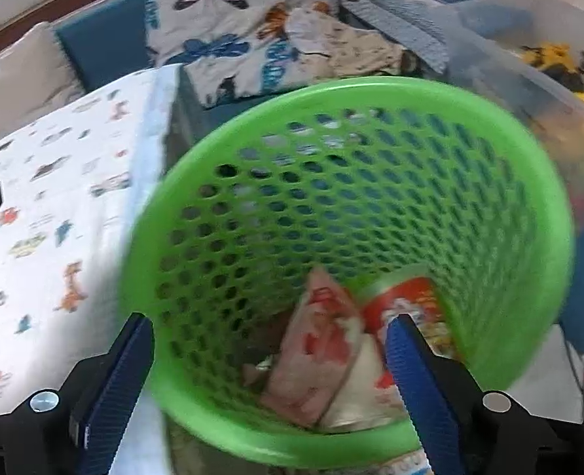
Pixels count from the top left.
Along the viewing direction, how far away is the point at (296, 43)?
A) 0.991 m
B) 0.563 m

A

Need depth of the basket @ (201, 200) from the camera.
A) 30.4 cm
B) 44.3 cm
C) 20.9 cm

A

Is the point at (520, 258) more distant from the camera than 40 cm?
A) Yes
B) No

B

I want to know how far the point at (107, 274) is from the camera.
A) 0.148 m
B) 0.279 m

B

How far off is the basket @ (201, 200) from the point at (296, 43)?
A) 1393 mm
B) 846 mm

B

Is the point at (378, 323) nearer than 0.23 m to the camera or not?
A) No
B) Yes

A

